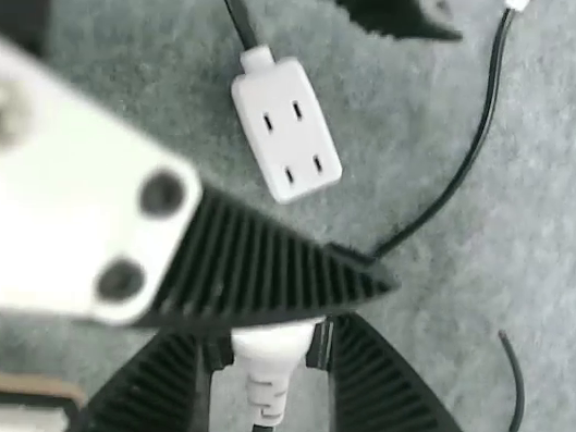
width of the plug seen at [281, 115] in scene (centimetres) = 3
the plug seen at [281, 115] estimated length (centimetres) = 6
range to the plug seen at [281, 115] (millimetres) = 192
